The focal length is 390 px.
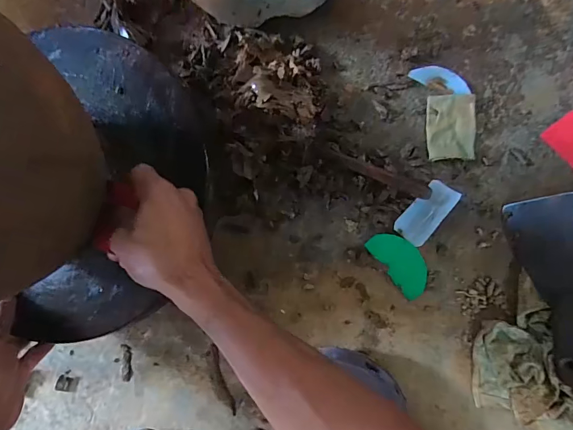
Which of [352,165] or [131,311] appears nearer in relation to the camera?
[131,311]

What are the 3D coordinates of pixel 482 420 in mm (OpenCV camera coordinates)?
(217, 227, 436)

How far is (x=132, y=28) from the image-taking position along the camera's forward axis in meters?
0.500

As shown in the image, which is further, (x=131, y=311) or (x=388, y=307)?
(x=388, y=307)

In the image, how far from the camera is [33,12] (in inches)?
21.51

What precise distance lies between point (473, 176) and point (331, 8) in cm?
26.4

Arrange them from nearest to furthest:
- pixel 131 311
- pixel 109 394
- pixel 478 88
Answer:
1. pixel 131 311
2. pixel 478 88
3. pixel 109 394

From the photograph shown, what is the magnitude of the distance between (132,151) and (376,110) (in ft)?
0.928

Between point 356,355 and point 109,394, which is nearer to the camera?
point 356,355

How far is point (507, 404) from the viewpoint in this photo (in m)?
0.429

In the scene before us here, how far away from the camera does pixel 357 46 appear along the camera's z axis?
48.3 centimetres

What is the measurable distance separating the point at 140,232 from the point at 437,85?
370 millimetres

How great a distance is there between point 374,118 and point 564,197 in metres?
0.215

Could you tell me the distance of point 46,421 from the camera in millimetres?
520

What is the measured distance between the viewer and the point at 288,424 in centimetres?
29.7

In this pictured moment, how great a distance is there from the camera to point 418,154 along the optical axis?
0.462 meters

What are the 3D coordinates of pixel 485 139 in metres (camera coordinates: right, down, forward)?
(0.230, -0.088, 0.456)

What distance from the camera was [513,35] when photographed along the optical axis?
1.496 ft

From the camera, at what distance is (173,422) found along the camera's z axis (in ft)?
1.608

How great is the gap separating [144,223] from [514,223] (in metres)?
0.388

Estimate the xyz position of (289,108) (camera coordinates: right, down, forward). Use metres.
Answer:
(0.003, -0.118, 0.441)

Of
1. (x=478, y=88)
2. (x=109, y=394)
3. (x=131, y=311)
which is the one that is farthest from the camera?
(x=109, y=394)

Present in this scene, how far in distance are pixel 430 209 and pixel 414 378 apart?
0.195 metres
